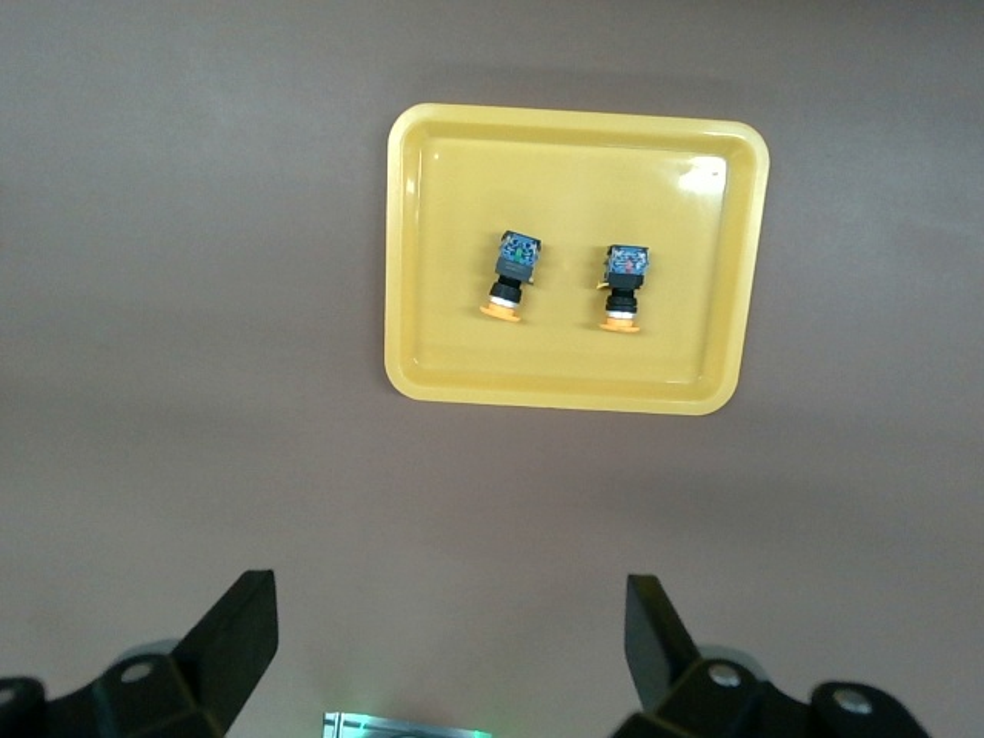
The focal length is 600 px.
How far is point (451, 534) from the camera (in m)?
0.62
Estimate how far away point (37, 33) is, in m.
0.52
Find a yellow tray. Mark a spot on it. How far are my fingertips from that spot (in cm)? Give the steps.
Where the fingertips would meet: at (456, 588), depth ≈ 16.4 cm
Yellow tray: at (586, 183), depth ≈ 54.6 cm
Forward = object depth - fingertip depth = 54.6 - 16.4 = 38.2 cm
Right of the fingertips ≈ 9.4 cm
Down from the fingertips ≈ -23.2 cm
Straight-line distance = √(forward² + right² + down²) = √(38.2² + 9.4² + (-23.2)²) = 45.7 cm
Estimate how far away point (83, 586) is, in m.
0.64
